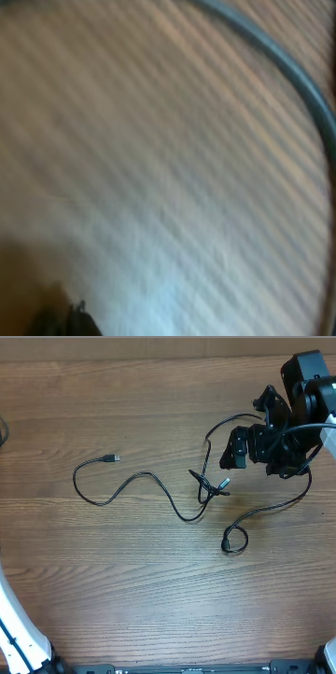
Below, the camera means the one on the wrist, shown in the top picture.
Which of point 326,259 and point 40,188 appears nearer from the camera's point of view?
point 40,188

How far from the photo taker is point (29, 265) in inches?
3.87

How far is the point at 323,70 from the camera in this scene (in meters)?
0.131

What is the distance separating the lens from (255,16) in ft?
0.410

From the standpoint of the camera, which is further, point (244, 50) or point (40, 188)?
point (244, 50)

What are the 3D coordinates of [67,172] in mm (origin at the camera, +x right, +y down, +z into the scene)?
(-25, 1, 103)

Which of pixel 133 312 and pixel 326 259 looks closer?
pixel 133 312

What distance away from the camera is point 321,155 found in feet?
0.424

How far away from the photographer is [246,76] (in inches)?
4.84

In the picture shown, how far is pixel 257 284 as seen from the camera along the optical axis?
120mm

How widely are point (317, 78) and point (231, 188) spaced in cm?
3.9

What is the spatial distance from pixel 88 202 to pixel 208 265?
0.035m

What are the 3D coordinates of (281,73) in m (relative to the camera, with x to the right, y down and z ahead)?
(0.029, -0.025, 0.126)

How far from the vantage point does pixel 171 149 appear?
0.114 metres

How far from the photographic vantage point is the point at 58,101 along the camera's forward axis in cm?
10.4

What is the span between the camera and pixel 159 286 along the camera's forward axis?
0.361 feet

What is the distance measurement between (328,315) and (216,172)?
50 mm

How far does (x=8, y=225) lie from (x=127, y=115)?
0.040 m

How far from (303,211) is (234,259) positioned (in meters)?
0.024

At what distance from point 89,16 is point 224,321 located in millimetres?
86

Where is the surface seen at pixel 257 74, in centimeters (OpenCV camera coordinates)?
(2.3, -2.5, 12.4)
